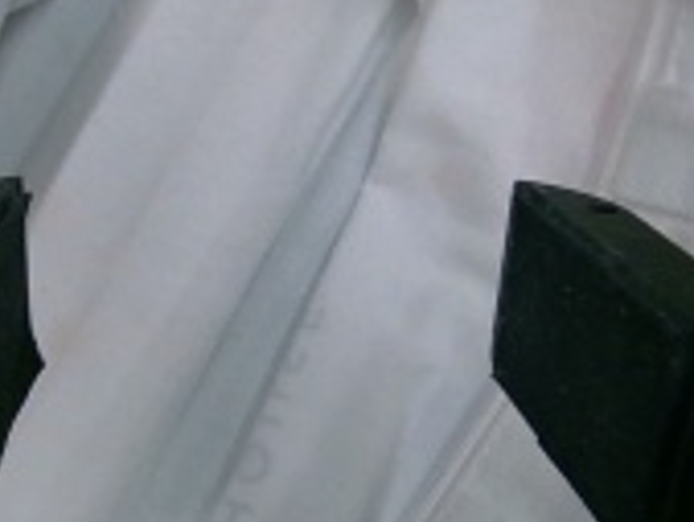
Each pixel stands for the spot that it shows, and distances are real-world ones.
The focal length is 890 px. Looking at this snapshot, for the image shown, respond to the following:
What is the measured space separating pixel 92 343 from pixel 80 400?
1.4cm

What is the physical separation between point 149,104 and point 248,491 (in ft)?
0.34

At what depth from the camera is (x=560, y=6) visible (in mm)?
202

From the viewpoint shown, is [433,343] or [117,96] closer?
[433,343]

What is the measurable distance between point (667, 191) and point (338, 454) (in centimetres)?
8.2

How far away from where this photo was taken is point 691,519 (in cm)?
8.5

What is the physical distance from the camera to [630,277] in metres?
0.09

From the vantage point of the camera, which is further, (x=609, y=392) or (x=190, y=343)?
(x=190, y=343)

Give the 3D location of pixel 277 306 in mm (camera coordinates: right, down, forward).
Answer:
(-17, 10, 208)

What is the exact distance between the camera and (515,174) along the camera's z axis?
0.661ft

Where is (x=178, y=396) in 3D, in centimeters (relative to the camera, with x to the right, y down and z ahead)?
(-4.2, 3.3, 21.5)

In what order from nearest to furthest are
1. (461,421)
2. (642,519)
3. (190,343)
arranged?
(642,519)
(461,421)
(190,343)

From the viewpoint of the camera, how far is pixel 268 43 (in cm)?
23.2

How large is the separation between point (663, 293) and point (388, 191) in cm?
12.5

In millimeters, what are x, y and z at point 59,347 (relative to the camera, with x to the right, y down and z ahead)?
(-72, 22, 216)

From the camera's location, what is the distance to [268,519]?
178mm

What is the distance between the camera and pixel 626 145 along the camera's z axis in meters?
0.19

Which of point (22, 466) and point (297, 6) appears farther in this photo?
point (297, 6)

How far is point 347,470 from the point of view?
0.19 m

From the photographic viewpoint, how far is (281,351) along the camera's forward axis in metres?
0.20

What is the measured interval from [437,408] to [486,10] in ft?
0.29

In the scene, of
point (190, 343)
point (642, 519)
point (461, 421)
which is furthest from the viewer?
point (190, 343)

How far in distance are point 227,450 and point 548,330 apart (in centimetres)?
11.0
